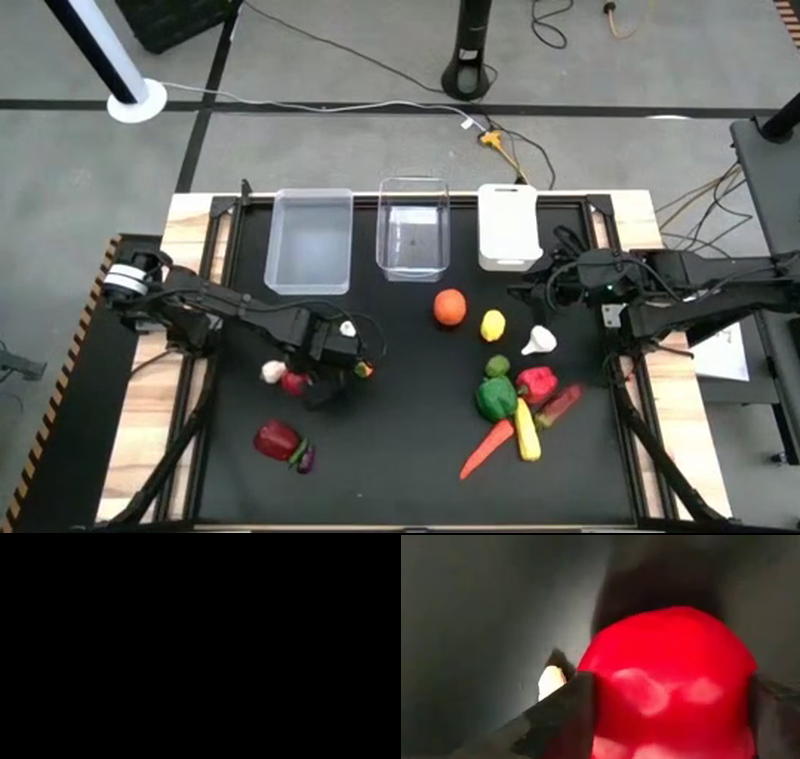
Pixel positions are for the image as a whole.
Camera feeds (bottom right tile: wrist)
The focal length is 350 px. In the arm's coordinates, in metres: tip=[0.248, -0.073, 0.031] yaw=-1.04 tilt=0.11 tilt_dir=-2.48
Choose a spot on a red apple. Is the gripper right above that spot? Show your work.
Red apple: at (667, 706)
Going straight down, the gripper lands at: (673, 685)
Offset right in the image ≈ -0.002 m
Offset up in the image ≈ 0.000 m
Image right, in the arm's axes = (cos(yaw), sin(yaw)) = (cos(-1.04), sin(-1.04)) = (0.506, -0.862)
Image up, in the arm's axes = (-sin(yaw), cos(yaw)) = (0.862, 0.506)
Move = offset right * image right + offset up * image up = -0.002 * (0.506, -0.862) + 0.000 * (0.862, 0.506) = (-0.001, 0.002) m
Goal = tip + move = (0.248, -0.073) + (-0.001, 0.002) = (0.247, -0.071) m
Length of the move = sqrt((-0.001)^2 + 0.002^2) = 0.002 m
Lined up (within 0.02 m)? 0.002 < 0.02, so yes
